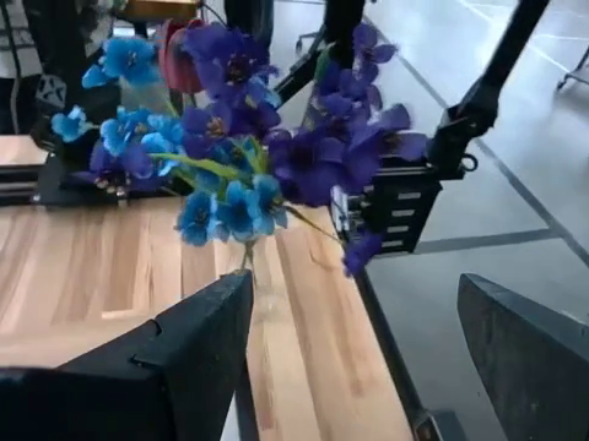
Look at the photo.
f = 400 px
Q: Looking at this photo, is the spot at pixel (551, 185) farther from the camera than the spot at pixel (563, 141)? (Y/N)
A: N
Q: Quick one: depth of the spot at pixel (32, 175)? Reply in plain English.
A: Roughly 0.62 m.
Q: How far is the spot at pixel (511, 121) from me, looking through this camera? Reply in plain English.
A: Its depth is about 2.70 m.
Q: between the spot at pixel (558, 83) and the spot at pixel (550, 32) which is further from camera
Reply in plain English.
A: The spot at pixel (550, 32) is further.
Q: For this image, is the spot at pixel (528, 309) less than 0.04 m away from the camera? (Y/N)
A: N
